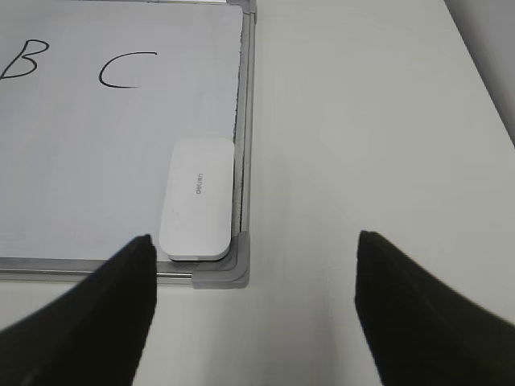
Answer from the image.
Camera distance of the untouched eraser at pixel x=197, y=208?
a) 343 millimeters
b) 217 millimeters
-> a
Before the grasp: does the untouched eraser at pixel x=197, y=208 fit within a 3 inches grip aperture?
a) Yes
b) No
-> a
